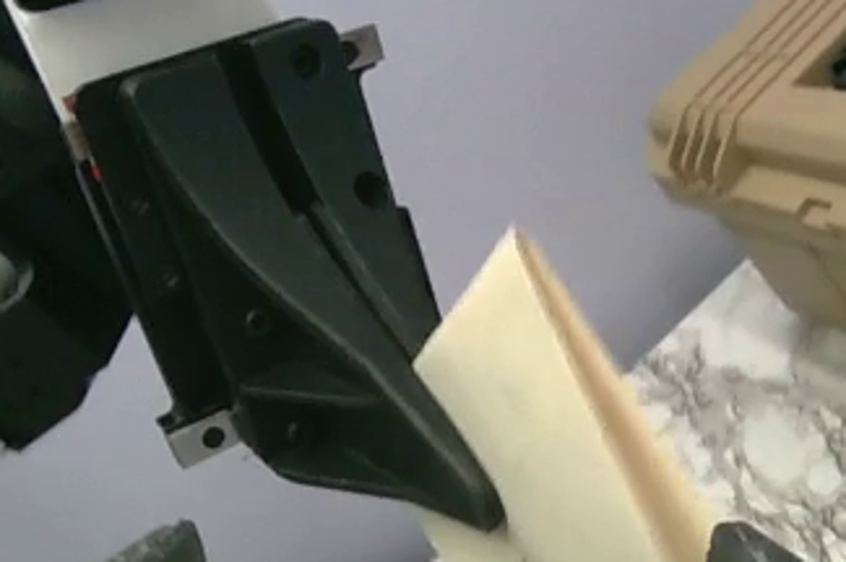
The gap from the gripper tips to the letter located at x=568, y=459 is around 3.2 centimeters.
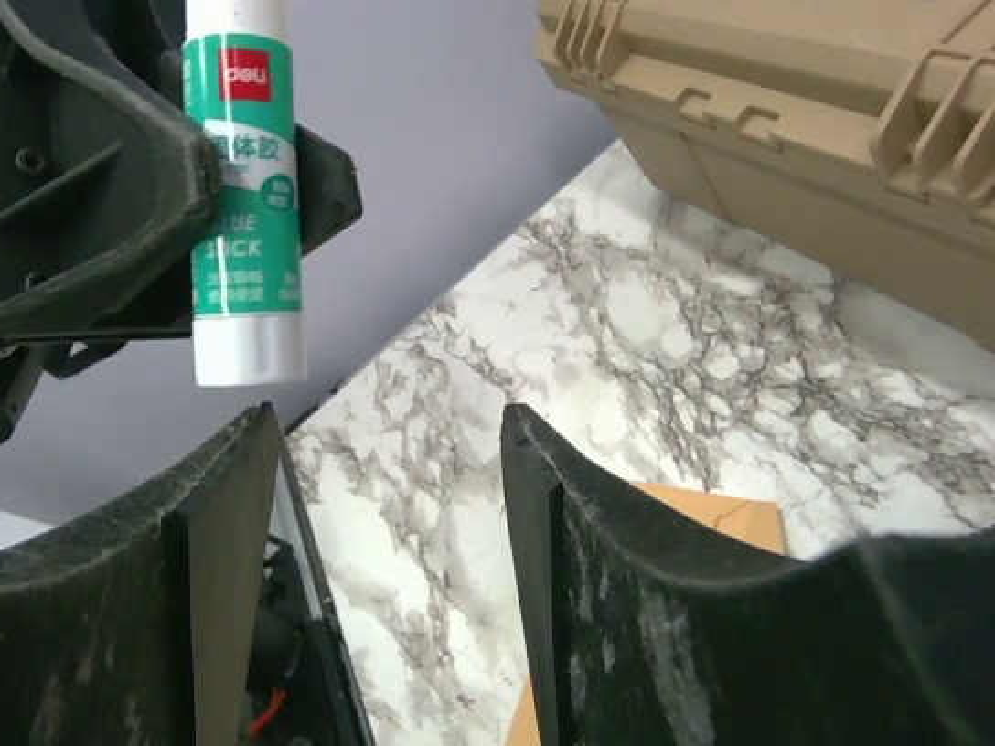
The gap from the gripper tips to the tan toolbox located at x=813, y=11 is around 31.4 centimeters.
